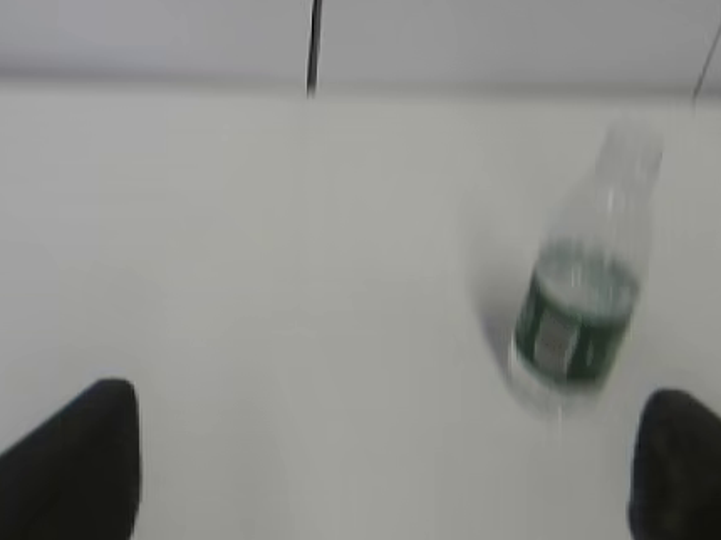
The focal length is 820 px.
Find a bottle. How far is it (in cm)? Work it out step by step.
Position in the image: (582, 285)
Edge pixels: (538, 249), (643, 286)
Apparent span = √((643 - 538)² + (286 - 249)²) = 111 px
Real span ≈ 5.6 cm
Depth = focal length × real span / apparent span = 820 × 5.6 / 111 = 41.4 cm
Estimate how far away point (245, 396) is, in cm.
46.8
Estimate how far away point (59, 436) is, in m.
0.097
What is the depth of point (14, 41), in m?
0.693
